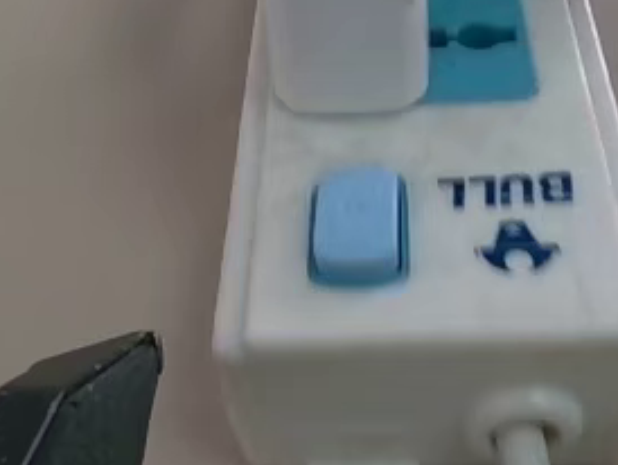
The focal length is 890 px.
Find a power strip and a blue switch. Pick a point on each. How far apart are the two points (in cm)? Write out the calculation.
Power strip: at (443, 272), depth ≈ 11.0 cm
Blue switch: at (357, 204), depth ≈ 11.3 cm
Gap across the image ≈ 1.4 cm
Depth gap = 11.3 − 11.0 = 0.3 cm
Straight-line distance = √(gap across the image² + depth gap²) = √(1.4² + 0.3²) = 1.4 cm
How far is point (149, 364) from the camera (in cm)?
10.3
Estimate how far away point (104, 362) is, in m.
0.089
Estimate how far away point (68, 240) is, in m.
0.165
